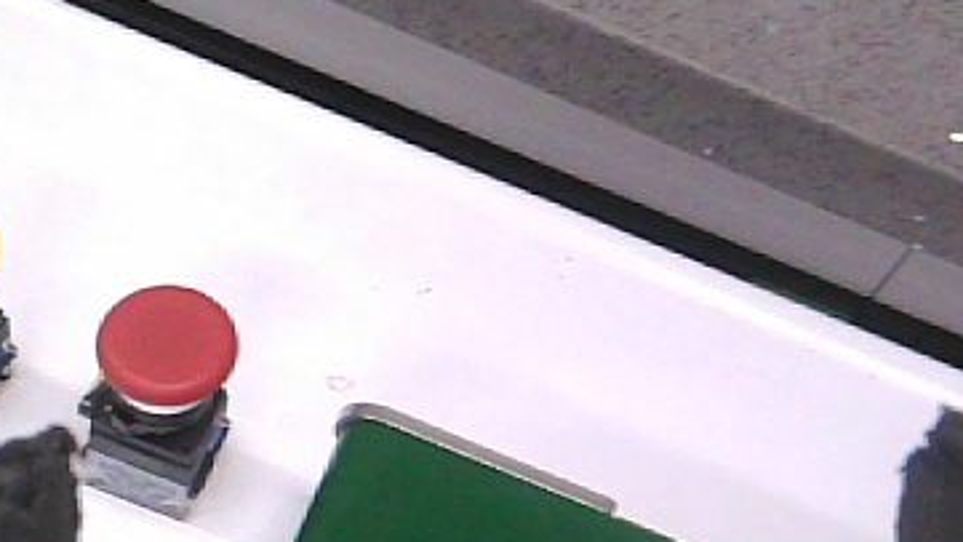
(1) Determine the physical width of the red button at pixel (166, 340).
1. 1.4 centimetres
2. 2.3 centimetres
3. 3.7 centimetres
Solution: 3
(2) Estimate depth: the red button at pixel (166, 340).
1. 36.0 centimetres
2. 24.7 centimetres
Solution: 1
